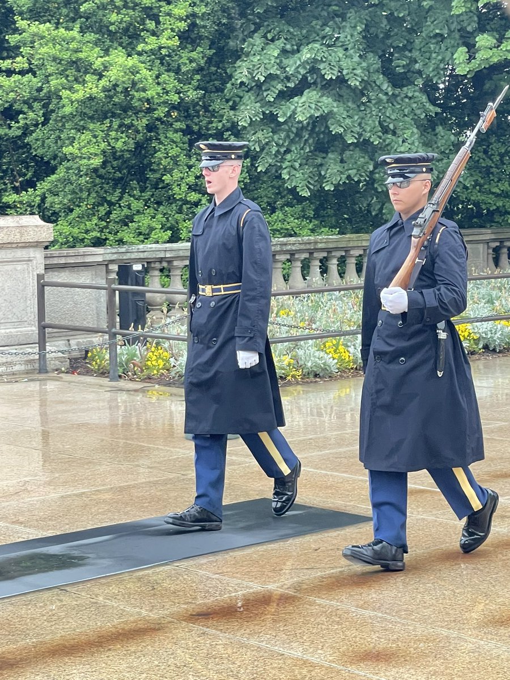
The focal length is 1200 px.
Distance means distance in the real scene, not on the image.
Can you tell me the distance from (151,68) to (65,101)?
1506 mm

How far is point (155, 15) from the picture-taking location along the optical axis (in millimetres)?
19078

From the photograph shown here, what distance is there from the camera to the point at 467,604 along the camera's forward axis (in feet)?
15.9

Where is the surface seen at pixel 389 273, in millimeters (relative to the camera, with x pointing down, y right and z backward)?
(-299, 609, -5434)

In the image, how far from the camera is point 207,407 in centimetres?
605

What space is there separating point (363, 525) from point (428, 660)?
1981mm

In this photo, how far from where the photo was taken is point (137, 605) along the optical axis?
4875 mm

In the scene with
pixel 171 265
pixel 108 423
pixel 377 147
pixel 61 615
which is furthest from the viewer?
pixel 377 147

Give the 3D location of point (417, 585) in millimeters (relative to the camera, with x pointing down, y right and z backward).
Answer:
(1045, 691, -5113)

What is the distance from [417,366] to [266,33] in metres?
14.1

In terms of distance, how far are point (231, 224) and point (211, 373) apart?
2.50ft

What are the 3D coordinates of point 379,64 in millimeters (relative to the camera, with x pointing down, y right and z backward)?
(-4141, 1868, -18047)

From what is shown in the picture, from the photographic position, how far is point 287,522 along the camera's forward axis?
20.5ft

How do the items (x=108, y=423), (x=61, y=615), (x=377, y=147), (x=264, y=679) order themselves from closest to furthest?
1. (x=264, y=679)
2. (x=61, y=615)
3. (x=108, y=423)
4. (x=377, y=147)

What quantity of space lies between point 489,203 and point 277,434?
15.0m

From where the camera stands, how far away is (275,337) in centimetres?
1188

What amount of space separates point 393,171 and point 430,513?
201cm

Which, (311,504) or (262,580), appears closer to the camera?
(262,580)

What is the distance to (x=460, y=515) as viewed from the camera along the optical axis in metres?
5.50

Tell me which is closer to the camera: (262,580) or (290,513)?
(262,580)

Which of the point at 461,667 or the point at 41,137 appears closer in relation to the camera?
the point at 461,667

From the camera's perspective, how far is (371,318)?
5.59 m

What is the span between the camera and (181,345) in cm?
1198
